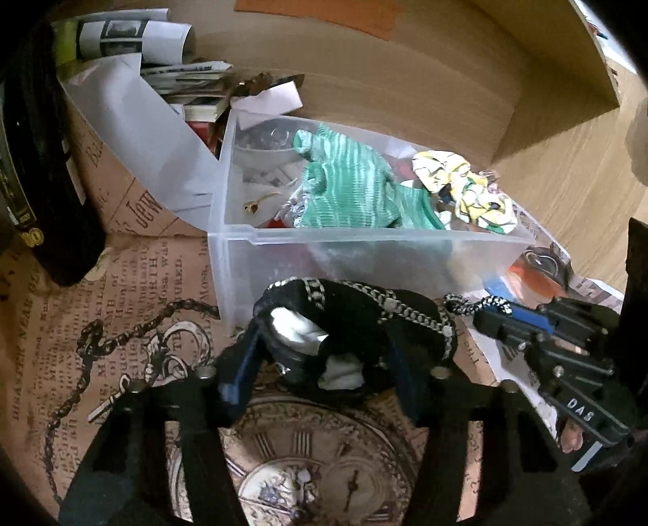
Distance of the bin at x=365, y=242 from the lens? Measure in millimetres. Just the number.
101
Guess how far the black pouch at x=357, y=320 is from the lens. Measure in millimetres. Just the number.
104
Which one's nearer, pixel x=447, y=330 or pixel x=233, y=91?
pixel x=447, y=330
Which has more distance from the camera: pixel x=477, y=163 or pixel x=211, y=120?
pixel x=477, y=163
